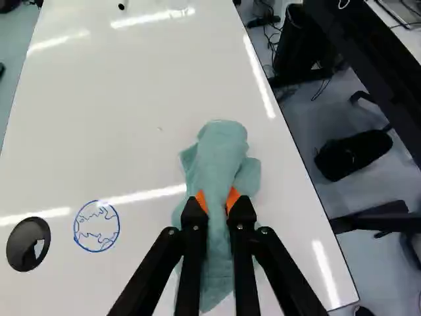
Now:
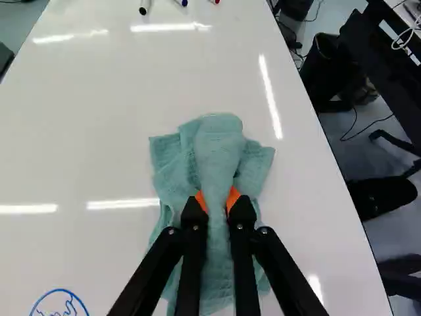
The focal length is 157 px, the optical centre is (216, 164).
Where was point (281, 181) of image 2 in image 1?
[236, 118]
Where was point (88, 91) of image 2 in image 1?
[90, 75]
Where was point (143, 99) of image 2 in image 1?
[132, 75]
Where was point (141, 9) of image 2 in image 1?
[119, 5]
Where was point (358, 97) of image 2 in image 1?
[338, 62]
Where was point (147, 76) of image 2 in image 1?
[132, 58]
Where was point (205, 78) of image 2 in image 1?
[177, 53]
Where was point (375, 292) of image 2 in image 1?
[303, 178]
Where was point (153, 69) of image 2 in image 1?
[136, 52]
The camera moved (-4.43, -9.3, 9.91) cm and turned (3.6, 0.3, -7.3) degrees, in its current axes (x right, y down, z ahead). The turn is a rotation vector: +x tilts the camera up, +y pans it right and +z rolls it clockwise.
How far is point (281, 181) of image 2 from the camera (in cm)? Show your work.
Match in image 1: (236, 118)
Lens distortion: small
Without the rotation = (236, 118) rotated by (-3.6, -0.3, 7.3) degrees = (240, 131)
Parallax in y = 131 - 181 = -50 px
Pixels from centre = 131 - 164 = -33 px
Depth = (focal length * move down - pixels from centre * move ahead) / parallax = (157 * (-9.3) - (-33) * 9.91) / (-50) = (-1460.1 - (-327.03)) / (-50) = -1133.07 / (-50) = 22.7 cm
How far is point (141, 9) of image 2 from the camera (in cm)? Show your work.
Match in image 1: (119, 5)
Lens distortion: too large to triangulate
Estimated depth ~ 35.9 cm
